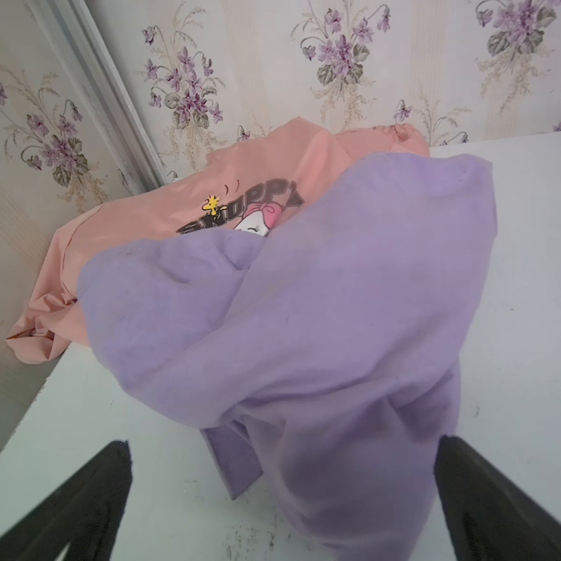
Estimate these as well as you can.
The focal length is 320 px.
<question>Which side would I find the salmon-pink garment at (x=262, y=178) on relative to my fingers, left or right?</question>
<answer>left</answer>
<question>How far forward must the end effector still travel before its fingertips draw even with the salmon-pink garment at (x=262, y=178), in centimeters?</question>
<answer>30.6cm</answer>
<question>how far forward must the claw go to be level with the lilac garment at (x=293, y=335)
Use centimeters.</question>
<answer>8.3cm</answer>
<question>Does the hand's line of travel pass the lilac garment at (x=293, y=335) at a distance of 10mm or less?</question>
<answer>nope</answer>
